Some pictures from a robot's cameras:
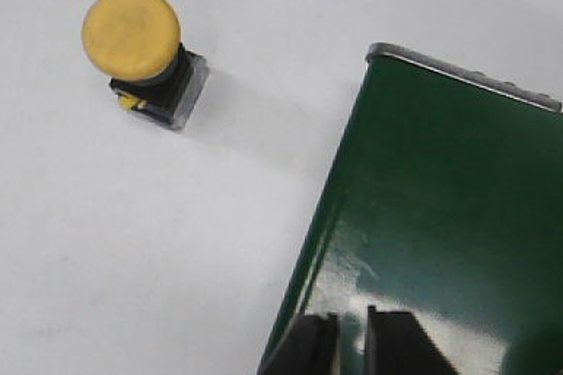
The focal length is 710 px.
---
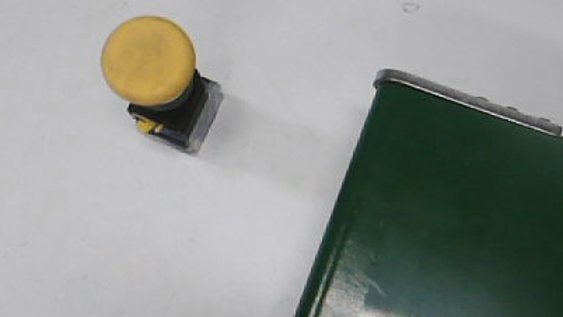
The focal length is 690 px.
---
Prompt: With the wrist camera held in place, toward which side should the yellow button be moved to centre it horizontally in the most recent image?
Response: Right

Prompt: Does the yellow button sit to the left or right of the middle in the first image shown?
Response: Left

